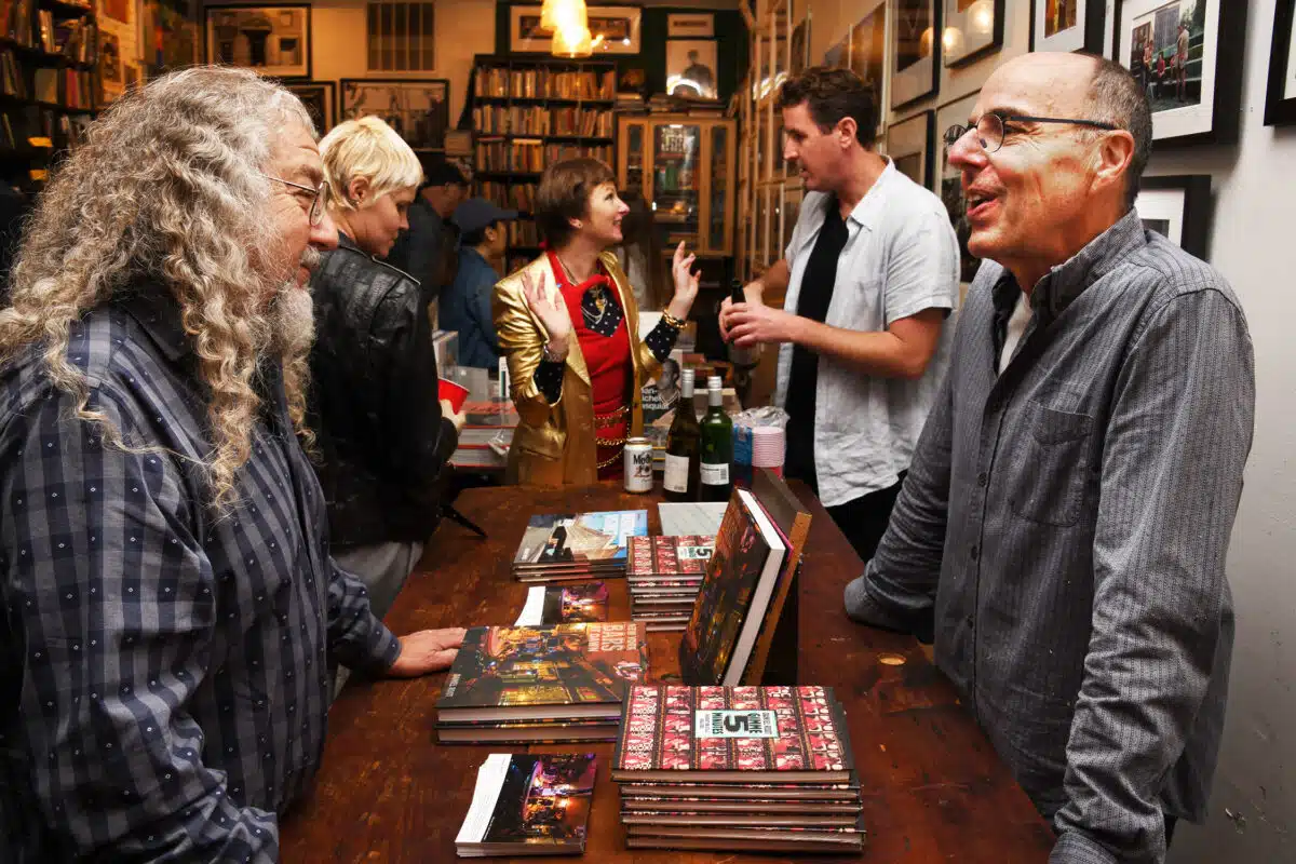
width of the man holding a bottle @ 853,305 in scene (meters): 0.4
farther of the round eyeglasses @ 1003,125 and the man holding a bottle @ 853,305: man holding a bottle
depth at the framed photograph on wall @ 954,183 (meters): 3.1
